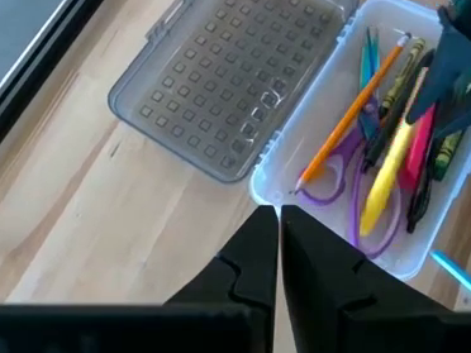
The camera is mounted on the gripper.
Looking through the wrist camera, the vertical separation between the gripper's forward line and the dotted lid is 0.4 inches up.
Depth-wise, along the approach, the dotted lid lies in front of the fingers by 12.0 inches.
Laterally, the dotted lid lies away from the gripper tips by 1.0 inches to the left.
